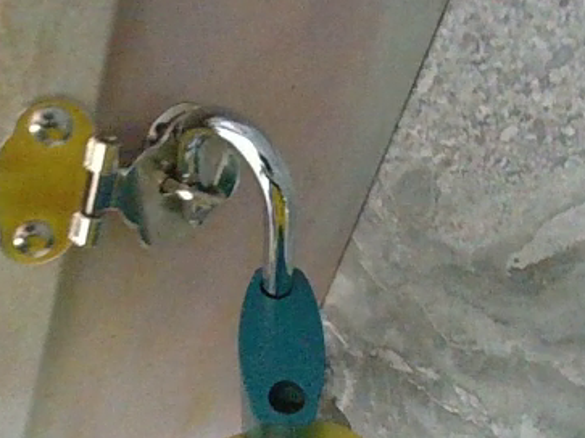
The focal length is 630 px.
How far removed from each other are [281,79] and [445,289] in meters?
0.055

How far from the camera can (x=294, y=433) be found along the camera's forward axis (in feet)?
0.271

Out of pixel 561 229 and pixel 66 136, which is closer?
pixel 66 136

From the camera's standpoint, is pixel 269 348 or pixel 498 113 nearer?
pixel 269 348

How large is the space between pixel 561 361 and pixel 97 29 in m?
0.093

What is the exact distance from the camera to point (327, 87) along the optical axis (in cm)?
10.9

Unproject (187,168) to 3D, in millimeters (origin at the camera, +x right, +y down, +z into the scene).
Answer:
(-14, -7, 87)

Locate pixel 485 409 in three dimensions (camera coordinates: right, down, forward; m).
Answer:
(0.037, 0.037, 0.121)

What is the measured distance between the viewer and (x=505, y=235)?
11.7cm

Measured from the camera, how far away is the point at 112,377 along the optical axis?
0.374 ft

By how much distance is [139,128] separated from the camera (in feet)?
0.272

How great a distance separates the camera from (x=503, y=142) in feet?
0.382

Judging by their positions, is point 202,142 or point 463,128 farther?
point 463,128

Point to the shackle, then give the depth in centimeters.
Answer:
(271, 192), 8.2 centimeters

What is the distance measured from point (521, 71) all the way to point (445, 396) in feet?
0.212

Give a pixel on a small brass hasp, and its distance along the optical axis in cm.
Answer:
(47, 181), 7.8 cm

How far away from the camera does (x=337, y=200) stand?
13.1 centimetres

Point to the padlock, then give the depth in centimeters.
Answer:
(282, 353), 8.5 centimeters

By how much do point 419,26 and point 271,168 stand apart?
0.055 m

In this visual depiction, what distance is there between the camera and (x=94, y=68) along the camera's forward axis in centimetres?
7.5
